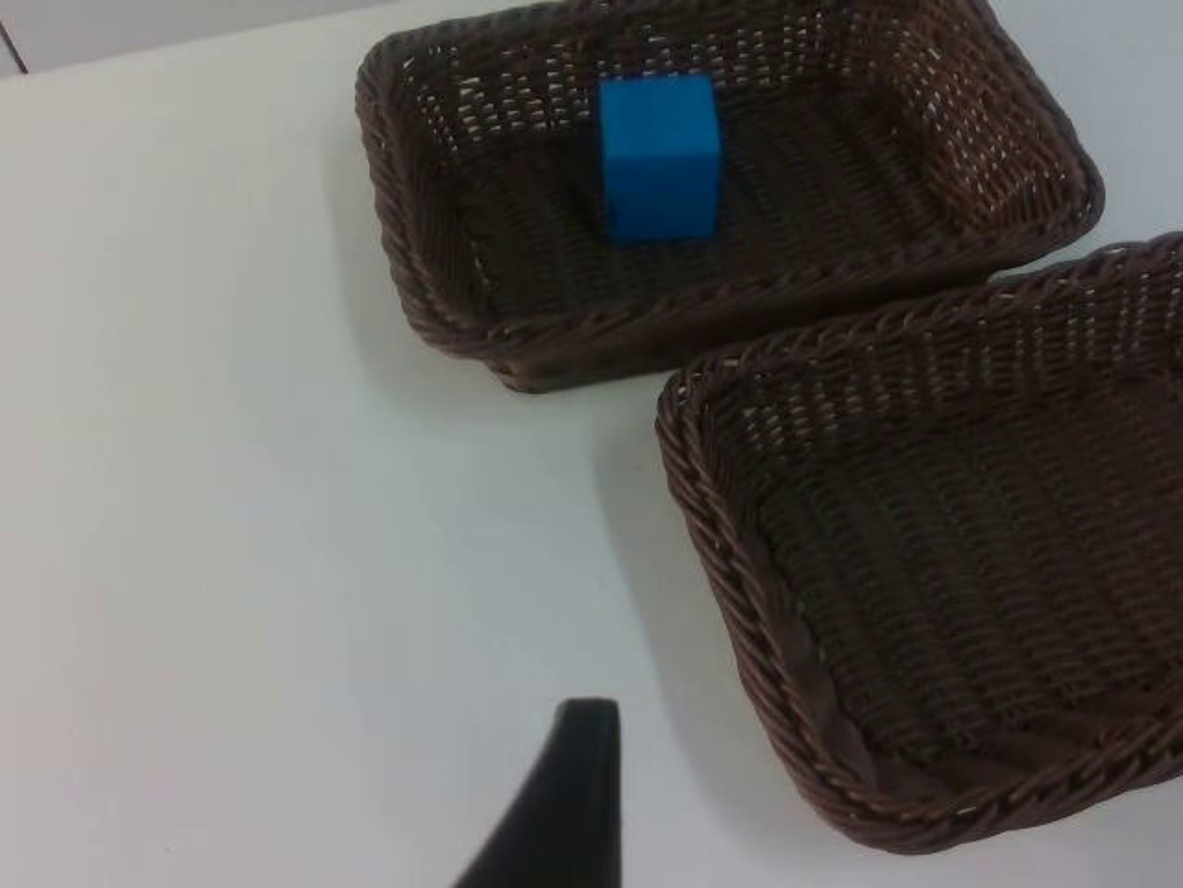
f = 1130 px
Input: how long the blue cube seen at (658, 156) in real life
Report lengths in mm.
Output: Roughly 69 mm.
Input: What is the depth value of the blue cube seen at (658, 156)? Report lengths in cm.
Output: Roughly 47.7 cm.
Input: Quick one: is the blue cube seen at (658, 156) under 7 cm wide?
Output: Yes.
